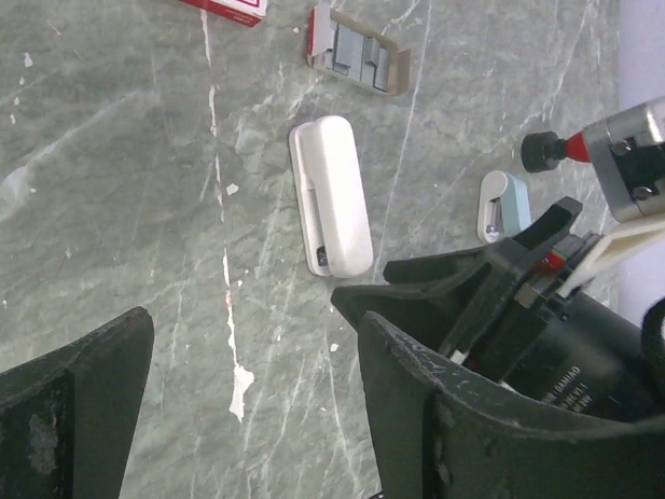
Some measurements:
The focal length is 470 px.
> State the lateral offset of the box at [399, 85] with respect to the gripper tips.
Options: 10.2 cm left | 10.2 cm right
10.2 cm right
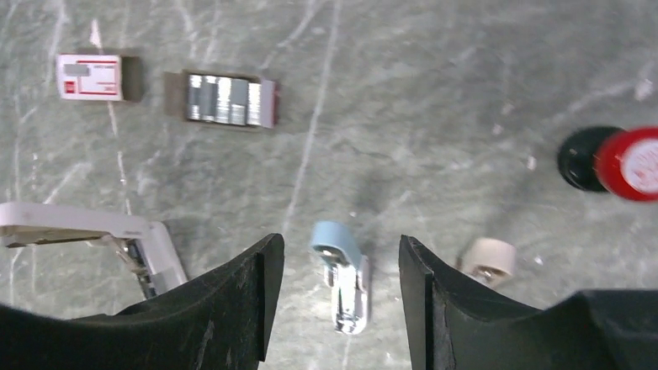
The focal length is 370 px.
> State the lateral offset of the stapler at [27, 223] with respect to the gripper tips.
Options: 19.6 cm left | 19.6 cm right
19.6 cm left
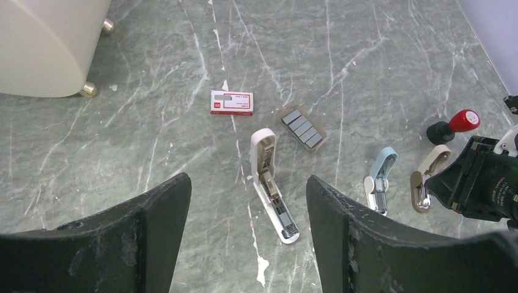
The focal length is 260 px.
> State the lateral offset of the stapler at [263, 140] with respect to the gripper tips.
1.1 cm right
